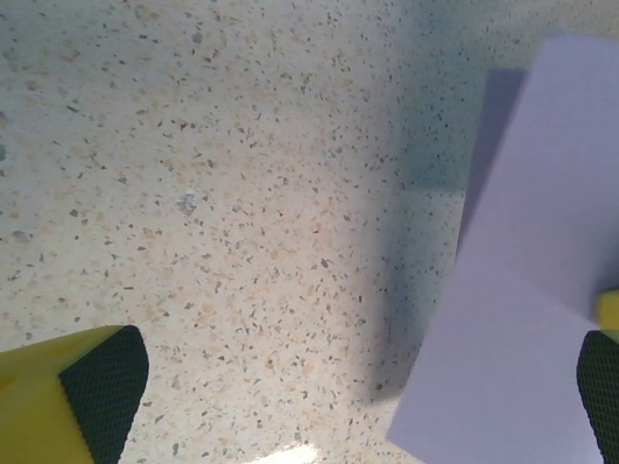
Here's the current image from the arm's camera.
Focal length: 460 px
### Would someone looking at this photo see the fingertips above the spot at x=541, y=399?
yes

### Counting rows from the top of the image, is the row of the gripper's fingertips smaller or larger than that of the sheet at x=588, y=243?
larger

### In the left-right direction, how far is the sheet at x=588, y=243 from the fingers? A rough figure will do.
right by 9 centimetres

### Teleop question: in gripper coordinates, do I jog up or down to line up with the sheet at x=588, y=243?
down

